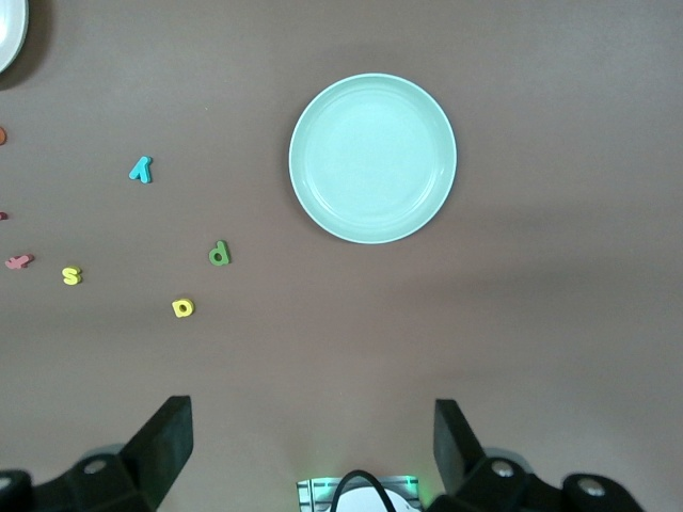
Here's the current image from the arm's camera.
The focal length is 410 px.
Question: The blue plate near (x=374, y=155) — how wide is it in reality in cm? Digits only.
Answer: 19.8

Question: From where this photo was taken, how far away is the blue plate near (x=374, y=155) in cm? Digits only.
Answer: 50.9

